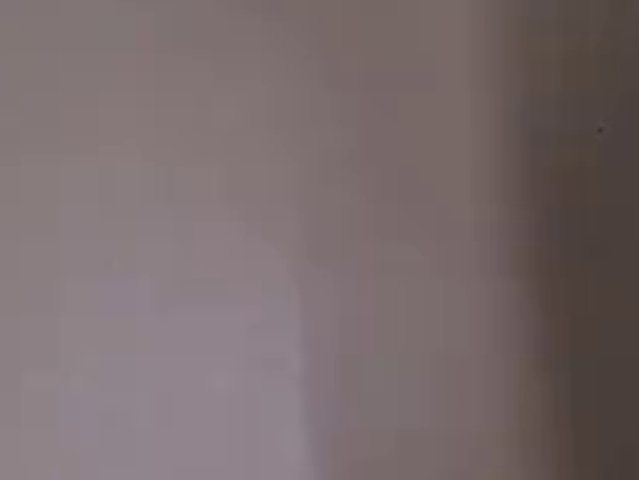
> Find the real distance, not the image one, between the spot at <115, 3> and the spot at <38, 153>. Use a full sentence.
The real-world distance between the spot at <115, 3> and the spot at <38, 153> is approximately 10.1 centimeters.
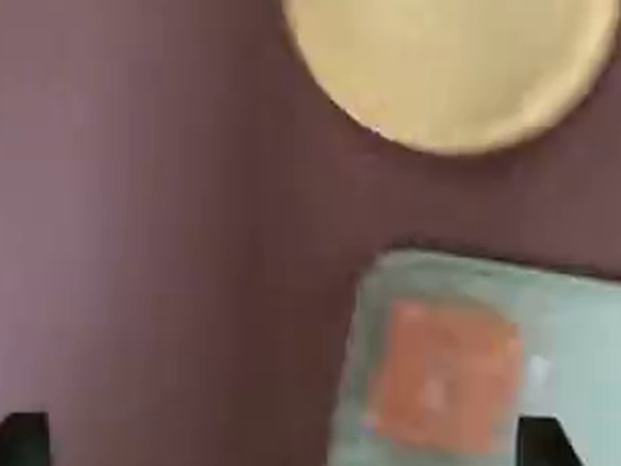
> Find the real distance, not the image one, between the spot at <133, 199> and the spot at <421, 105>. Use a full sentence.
The real-world distance between the spot at <133, 199> and the spot at <421, 105> is approximately 17.7 centimeters.
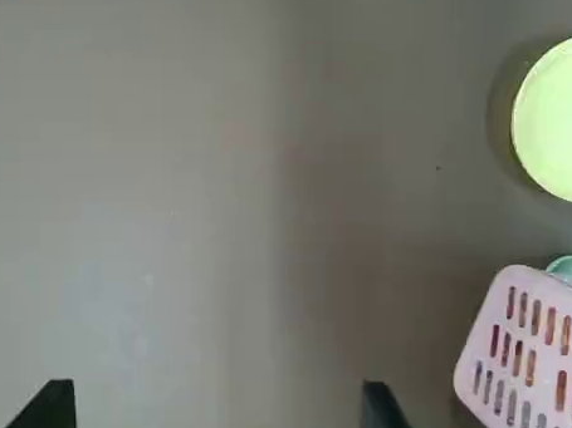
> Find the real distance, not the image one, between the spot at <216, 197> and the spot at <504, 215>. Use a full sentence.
The real-world distance between the spot at <216, 197> and the spot at <504, 215> is approximately 33.2 centimeters.
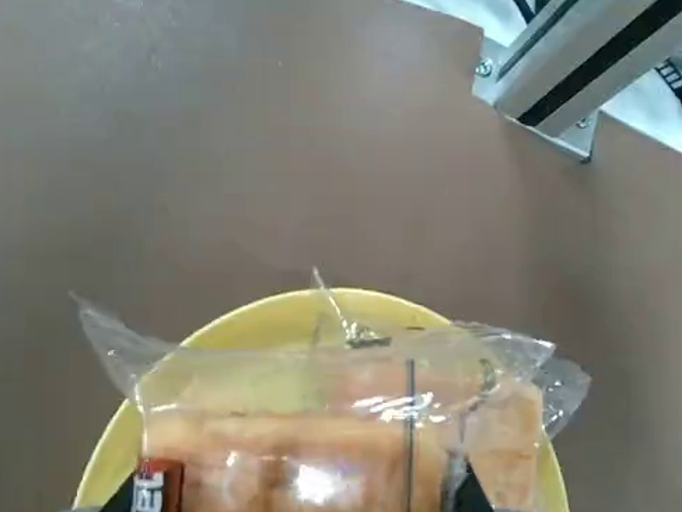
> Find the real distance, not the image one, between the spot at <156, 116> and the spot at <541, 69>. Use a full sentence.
The real-world distance between the spot at <156, 116> and the spot at <541, 69> is approximately 16.9 centimeters.
